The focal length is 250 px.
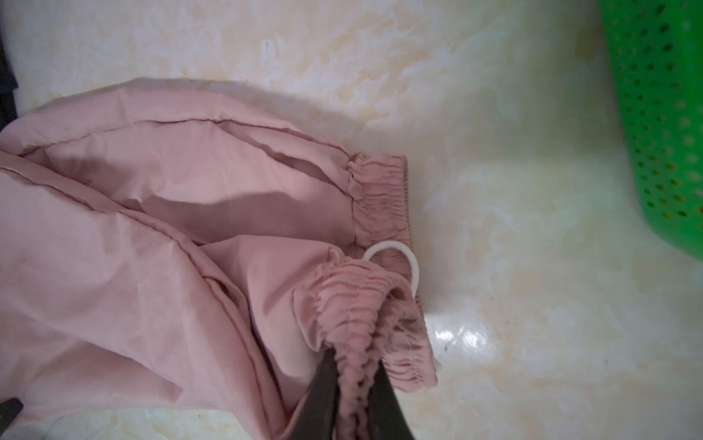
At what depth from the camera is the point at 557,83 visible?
0.509ft

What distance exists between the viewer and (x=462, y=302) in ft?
0.62

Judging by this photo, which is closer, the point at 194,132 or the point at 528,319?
the point at 528,319

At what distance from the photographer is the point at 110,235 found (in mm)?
213

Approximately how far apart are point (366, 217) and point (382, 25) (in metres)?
0.13

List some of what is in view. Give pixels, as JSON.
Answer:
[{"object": "white cord", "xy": [415, 270]}]

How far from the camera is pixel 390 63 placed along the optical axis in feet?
0.58

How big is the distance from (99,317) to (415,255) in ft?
0.95

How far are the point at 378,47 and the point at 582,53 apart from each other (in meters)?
0.13

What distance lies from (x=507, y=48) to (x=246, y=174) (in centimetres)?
20.5

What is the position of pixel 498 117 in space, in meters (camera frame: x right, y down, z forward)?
(0.100, -0.064, 0.166)

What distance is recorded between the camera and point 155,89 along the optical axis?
0.22 meters

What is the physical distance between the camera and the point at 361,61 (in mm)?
183

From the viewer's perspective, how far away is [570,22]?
149mm

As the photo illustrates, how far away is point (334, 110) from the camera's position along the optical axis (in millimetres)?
193

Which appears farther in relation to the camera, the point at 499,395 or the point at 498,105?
the point at 499,395

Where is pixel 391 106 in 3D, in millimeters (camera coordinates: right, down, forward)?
(31, -78, 182)

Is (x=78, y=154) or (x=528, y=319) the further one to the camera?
(x=78, y=154)
